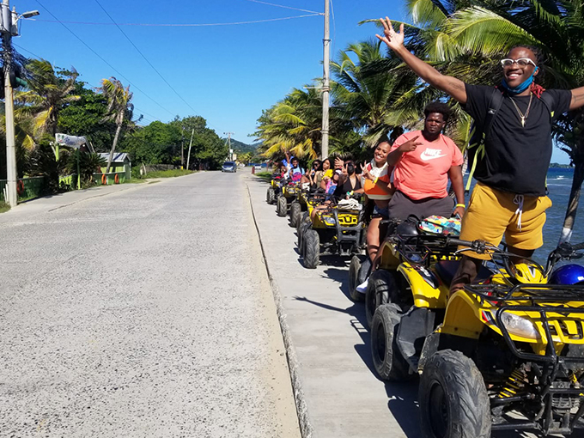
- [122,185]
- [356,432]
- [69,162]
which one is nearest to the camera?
[356,432]

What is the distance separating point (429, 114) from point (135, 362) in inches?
135

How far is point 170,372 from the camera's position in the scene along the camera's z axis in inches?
177

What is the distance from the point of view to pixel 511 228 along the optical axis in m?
3.50

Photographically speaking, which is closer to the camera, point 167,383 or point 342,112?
point 167,383

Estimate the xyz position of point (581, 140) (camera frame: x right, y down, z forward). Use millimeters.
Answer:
(4035, -1094, 7648)

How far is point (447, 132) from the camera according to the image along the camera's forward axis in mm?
13925

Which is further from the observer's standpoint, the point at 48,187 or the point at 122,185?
the point at 122,185

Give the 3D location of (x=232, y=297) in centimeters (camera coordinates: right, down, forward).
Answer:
(-77, 101, 699)

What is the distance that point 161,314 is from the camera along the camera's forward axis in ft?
20.1

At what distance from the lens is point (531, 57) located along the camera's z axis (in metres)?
3.16

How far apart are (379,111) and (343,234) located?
38.2 ft

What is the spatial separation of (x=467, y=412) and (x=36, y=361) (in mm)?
3676

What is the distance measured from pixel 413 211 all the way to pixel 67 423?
3.47 m

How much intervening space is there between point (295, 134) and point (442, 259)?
1161 inches

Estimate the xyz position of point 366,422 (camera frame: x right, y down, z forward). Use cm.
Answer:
(48, 132, 353)

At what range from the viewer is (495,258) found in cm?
391

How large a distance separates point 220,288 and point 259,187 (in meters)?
27.8

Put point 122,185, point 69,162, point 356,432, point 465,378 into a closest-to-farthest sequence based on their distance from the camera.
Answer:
point 465,378 → point 356,432 → point 69,162 → point 122,185

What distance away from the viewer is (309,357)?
464cm

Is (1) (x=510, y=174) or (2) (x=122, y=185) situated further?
(2) (x=122, y=185)

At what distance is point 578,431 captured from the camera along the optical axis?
132 inches

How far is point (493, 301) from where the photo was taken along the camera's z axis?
2.87 m
